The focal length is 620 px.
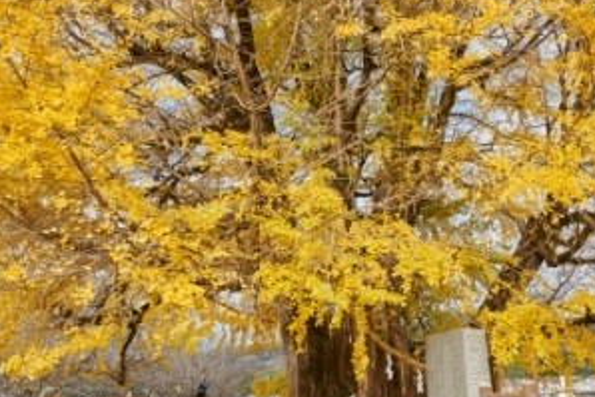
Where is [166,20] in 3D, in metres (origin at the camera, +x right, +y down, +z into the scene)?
(-1.68, -2.36, 8.13)

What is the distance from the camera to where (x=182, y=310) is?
7951 mm

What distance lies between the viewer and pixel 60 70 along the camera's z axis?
7158mm

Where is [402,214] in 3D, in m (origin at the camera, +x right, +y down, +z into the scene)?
(1.55, 0.19, 8.95)

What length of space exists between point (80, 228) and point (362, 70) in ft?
15.4

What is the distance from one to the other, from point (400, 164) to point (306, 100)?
1.70m

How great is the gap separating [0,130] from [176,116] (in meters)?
3.61

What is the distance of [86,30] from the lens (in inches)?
349

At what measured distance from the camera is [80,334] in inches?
293

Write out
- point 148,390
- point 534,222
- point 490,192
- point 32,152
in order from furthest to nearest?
1. point 148,390
2. point 534,222
3. point 490,192
4. point 32,152

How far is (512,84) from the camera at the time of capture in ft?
27.3

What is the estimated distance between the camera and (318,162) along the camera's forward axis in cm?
811

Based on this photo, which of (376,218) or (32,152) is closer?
(32,152)

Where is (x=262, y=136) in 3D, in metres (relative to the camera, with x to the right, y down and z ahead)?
(-0.43, -0.86, 8.29)

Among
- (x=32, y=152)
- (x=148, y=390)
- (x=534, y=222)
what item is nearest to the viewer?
(x=32, y=152)

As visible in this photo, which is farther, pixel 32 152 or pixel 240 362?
pixel 240 362

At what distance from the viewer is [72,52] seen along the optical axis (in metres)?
8.79

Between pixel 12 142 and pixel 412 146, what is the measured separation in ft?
17.7

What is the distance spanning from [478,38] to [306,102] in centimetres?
265

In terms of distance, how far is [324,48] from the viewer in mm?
8746

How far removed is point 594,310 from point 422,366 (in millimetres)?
2756

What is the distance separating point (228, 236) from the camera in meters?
7.93

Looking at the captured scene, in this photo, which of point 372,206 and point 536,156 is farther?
point 372,206
